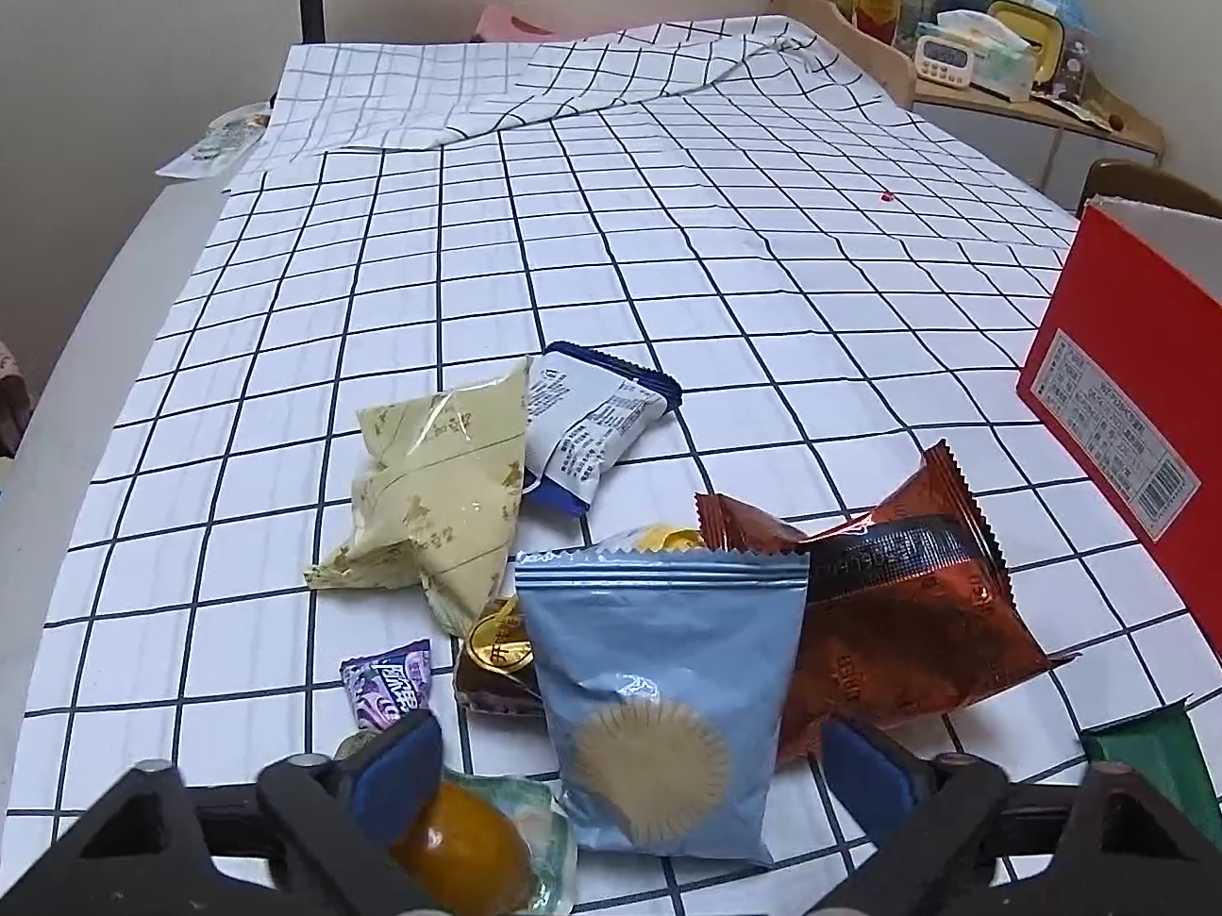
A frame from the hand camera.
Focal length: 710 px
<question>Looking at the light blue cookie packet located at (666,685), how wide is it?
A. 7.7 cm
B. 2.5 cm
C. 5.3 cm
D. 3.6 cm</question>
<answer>C</answer>
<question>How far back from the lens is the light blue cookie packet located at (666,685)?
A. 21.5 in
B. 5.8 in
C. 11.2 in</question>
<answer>B</answer>
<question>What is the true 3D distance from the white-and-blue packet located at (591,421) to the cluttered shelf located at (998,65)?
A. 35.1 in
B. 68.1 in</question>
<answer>A</answer>
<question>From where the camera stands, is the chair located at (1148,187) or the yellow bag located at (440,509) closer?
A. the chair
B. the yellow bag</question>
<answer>B</answer>
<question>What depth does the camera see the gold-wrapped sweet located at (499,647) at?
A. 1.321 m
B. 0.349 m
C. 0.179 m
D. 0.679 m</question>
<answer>C</answer>
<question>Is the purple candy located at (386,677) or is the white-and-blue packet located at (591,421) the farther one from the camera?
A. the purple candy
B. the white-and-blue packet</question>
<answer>B</answer>
